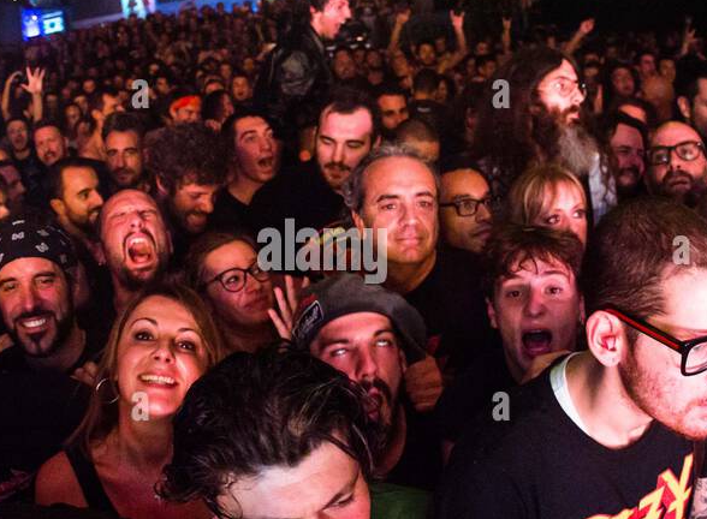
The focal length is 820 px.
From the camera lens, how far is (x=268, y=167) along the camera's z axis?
3288mm

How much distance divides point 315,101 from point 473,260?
99cm

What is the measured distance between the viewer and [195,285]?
7.62 ft

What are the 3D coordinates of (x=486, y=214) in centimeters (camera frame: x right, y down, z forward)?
(44, -15, 276)

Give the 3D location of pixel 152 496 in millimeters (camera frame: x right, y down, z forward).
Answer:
(-531, 627, 2105)

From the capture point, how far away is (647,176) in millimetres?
3209

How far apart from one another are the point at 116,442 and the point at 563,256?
1298 mm

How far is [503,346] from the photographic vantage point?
2365mm

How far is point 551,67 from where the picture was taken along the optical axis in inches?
117

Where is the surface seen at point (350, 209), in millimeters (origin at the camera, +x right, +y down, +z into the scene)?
(-11, -152, 2572)

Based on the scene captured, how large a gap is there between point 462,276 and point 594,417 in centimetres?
76

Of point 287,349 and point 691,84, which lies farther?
point 691,84

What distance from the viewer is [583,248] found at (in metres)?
2.47

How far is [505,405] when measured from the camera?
6.43 ft

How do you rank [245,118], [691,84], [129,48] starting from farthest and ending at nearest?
[691,84], [245,118], [129,48]

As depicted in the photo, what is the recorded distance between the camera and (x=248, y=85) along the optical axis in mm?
3058

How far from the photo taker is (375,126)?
3.15 m

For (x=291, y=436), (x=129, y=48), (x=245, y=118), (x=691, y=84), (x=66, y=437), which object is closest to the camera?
(x=291, y=436)

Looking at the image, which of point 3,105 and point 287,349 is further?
point 3,105

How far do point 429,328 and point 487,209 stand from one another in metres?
0.54

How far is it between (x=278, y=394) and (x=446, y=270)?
3.18 ft

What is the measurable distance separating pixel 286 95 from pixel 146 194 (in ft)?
2.45

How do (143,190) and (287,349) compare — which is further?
(143,190)
